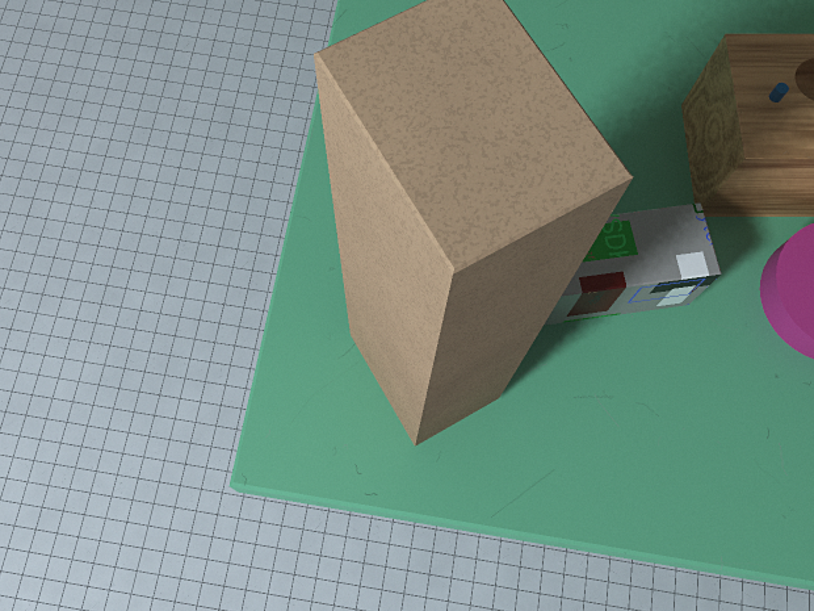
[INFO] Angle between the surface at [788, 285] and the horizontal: 0°
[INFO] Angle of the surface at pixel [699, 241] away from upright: 90°
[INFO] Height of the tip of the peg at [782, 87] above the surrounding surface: 8 millimeters
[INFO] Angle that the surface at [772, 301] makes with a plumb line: 0°
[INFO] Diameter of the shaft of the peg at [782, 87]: 6 millimeters
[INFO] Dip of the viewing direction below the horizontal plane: 71°
